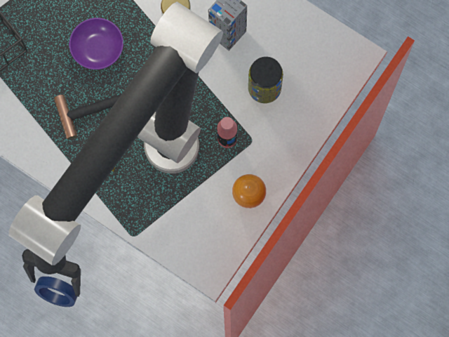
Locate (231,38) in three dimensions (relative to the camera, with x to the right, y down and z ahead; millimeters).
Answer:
(18, -321, 3181)

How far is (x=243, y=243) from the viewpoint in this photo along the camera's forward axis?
10.290ft

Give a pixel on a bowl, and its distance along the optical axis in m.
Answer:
(96, 43), 3.251 m

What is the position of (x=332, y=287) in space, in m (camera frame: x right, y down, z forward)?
(0.324, 0.356, 3.860)

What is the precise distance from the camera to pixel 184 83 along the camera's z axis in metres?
2.74

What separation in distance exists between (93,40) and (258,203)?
1.957 feet

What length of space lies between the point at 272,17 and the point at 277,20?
0.045 feet

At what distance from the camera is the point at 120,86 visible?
10.593 ft

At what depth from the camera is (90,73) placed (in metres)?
3.24

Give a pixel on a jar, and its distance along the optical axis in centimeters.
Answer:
(265, 80), 309.1 centimeters

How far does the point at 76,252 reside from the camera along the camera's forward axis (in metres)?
3.89

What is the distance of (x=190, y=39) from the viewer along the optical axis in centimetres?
259.0

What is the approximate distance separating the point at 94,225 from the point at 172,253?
0.82 metres

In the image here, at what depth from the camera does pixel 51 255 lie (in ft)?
8.66

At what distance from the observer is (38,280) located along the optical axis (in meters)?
2.94

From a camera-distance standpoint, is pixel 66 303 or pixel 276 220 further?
pixel 276 220

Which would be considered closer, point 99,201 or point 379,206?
point 99,201

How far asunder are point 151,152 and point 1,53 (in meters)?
0.44

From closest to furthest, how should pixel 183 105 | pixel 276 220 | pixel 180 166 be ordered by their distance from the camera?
pixel 183 105, pixel 180 166, pixel 276 220
